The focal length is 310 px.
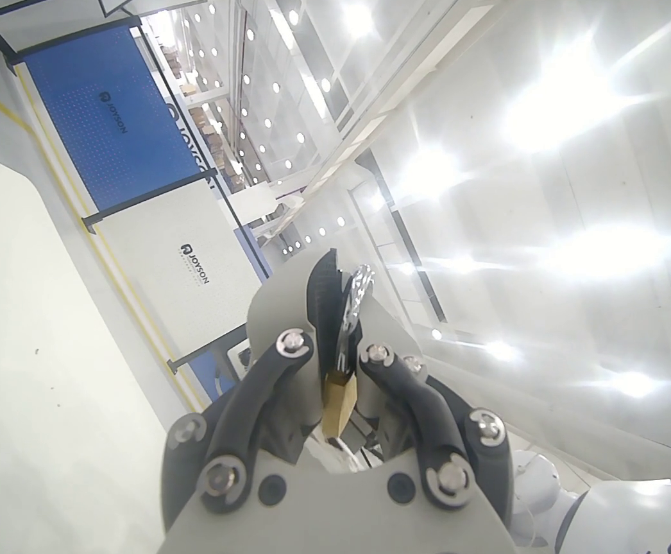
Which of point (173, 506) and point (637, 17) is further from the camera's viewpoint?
point (637, 17)

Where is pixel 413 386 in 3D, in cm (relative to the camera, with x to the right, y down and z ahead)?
(2.1, 3.0, 8.1)

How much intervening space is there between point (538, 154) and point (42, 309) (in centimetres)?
464.4

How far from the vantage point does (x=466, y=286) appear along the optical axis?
17.454 feet

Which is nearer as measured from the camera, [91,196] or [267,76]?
[91,196]

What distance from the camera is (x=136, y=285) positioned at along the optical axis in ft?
8.844

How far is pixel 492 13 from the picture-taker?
3357 mm

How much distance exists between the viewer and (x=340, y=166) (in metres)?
6.386

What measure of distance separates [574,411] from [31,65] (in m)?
7.906

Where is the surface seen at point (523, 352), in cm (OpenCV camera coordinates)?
(316.9, 126.5, 495.4)

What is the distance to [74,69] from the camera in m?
2.481

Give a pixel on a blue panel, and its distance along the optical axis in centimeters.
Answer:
[111, 133], 258.7 centimeters

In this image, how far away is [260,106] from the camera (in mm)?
6675

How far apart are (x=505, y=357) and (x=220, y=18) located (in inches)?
312.53

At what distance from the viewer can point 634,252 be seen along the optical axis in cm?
329.2

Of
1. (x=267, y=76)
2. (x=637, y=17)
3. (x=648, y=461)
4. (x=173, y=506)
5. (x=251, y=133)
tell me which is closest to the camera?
(x=173, y=506)

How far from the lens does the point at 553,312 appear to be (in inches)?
169.78

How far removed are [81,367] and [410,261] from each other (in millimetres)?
5962
